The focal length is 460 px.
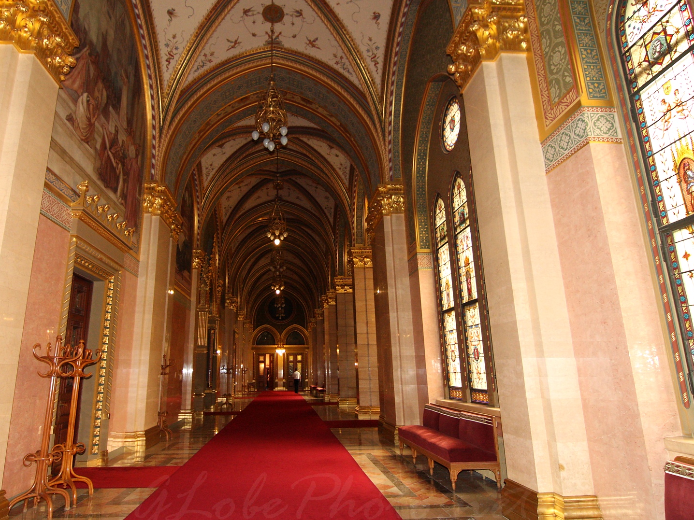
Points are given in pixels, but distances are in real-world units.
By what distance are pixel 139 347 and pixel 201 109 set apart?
5.63 m

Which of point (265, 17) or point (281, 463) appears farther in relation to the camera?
point (265, 17)

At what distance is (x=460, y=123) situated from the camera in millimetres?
7149

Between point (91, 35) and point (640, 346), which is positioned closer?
point (640, 346)

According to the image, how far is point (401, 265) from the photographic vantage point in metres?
9.49

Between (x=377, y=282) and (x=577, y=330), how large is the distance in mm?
6710

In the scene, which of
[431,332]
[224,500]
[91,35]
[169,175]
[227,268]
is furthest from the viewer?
[227,268]

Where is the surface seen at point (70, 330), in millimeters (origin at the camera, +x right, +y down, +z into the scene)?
(-3925, 1000, 6555)

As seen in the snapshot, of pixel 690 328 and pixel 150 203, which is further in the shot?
pixel 150 203

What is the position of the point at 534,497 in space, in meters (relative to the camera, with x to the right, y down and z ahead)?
(1.53, 1.94, 3.82)

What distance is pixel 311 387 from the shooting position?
31.4 metres

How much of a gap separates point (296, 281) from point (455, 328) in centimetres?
2799

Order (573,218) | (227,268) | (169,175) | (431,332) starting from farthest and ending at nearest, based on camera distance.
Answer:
(227,268)
(169,175)
(431,332)
(573,218)

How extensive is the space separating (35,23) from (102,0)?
2992mm

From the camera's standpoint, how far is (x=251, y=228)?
2296 cm

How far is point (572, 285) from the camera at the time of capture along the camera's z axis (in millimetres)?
4039

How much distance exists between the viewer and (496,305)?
448 cm

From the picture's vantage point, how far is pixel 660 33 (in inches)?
143

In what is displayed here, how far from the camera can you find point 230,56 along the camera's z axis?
10280 mm

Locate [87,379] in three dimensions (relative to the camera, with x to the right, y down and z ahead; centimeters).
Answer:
(-409, 188, 729)

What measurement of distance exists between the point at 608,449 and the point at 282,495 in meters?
3.33

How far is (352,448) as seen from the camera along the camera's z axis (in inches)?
325

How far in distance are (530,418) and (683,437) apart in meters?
1.04
